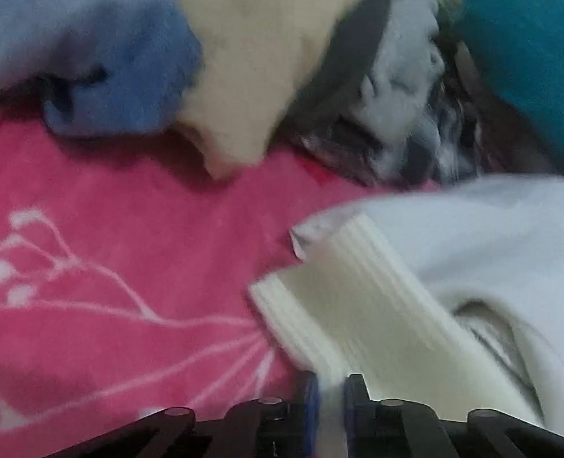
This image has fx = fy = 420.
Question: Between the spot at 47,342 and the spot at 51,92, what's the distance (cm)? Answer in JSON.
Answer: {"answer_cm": 11.2}

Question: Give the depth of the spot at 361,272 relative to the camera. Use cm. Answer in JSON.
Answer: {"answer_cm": 15.0}

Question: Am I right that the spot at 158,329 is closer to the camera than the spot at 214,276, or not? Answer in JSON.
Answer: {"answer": true}

